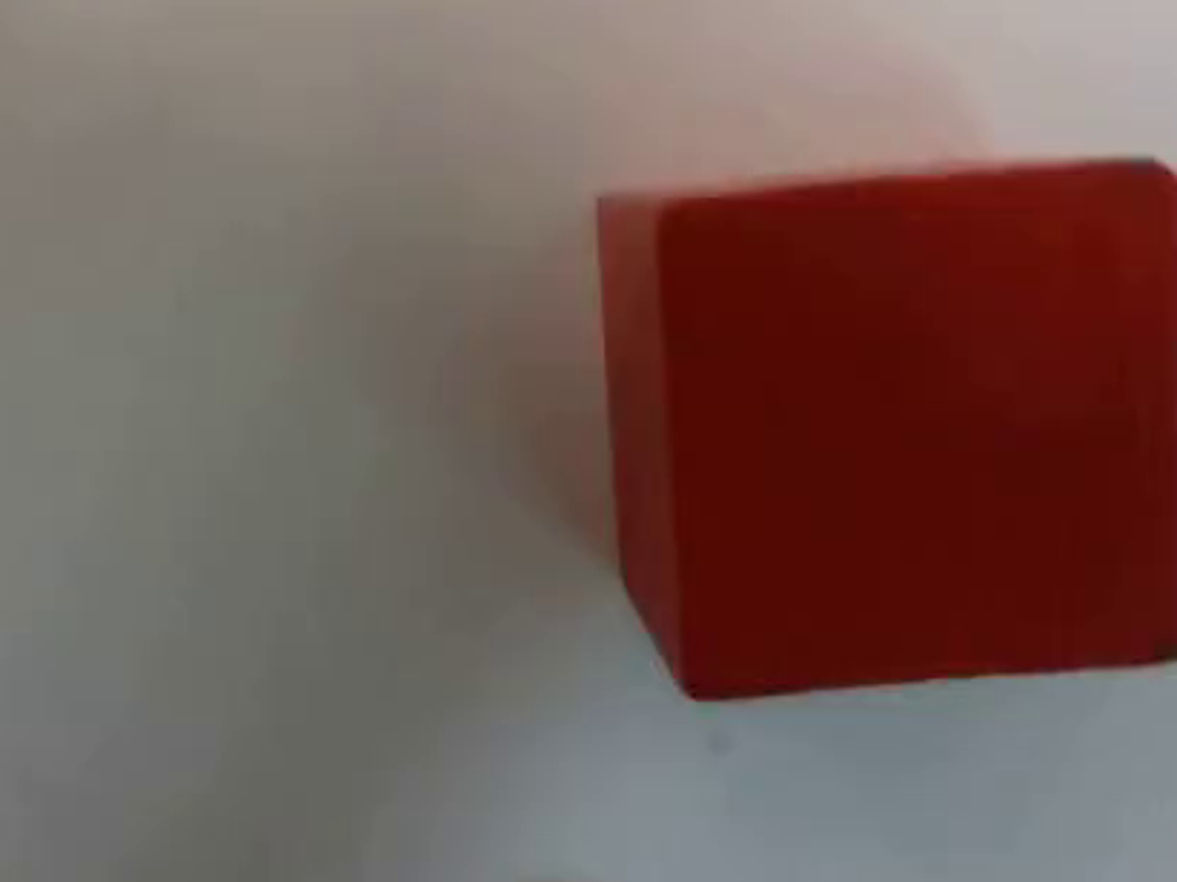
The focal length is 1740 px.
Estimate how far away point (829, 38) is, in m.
0.203
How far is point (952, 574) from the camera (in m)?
0.164
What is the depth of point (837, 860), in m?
0.223
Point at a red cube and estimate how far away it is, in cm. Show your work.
Location: (897, 388)
Edges: (886, 179), (923, 675)
Size in the image = sqrt((923 - 886)^2 + (675 - 179)^2) = 497 px
Actual size ≈ 4.6 cm
Distance from the camera = focal length * actual size / size in the image = 1740 * 4.6 / 497 = 16.1 cm
